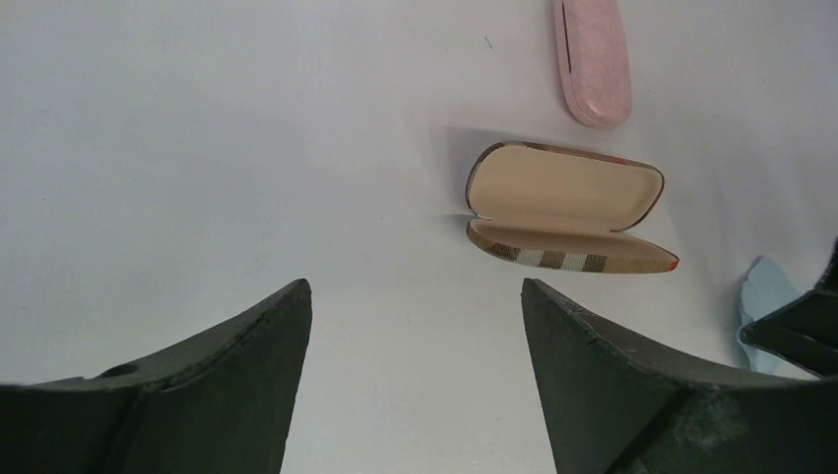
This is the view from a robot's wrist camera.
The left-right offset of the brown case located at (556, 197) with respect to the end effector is 4.0 in right.
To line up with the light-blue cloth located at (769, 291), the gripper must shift right.
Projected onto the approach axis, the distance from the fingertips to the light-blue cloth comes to 5.2 in.
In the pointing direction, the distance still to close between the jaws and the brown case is 5.6 in.
